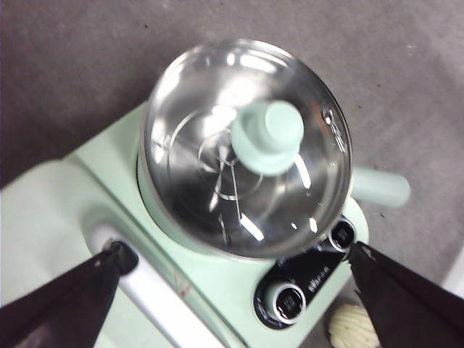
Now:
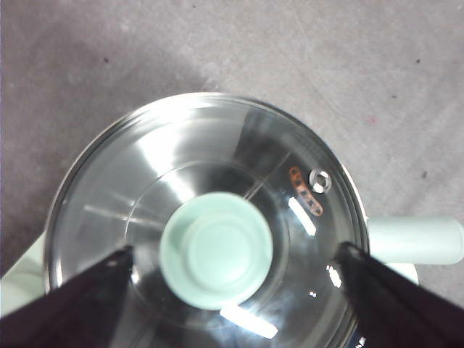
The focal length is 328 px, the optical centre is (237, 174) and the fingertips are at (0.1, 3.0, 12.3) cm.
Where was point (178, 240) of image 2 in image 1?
[248, 120]
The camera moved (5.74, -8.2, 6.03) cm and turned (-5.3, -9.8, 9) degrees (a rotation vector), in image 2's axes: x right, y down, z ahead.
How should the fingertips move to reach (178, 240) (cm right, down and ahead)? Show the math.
In image 1: (248, 120)
Lens distortion: small
Without the rotation = (248, 120) rotated by (5.3, 9.8, -9) degrees = (294, 81)
Disparity in y = 81 − 240 = -159 px
Pixels from centre = 81 − 174 = -93 px
Depth = (focal length × move down − pixels from centre × move ahead) / disparity = (328 × (-8.2) − (-93) × 6.03) / (-159) = (-2689.6 − (-560.79)) / (-159) = -2128.81 / (-159) = 13.4 cm
Right of the camera = (x − centre x) × depth / focal length = (178 − 237) × 13.4 / 328 = -2.4 cm
Down from the camera = (y − centre y) × depth / focal length = (240 − 174) × 13.4 / 328 = 2.7 cm
Offset = (right, down, depth) − fingertips = (-2.4, 2.7, 13.4) − (0.1, 3.0, 12.3) = (-2.5, -0.3, 1.1) cm
Would closing now pinch that exact spot? maybe
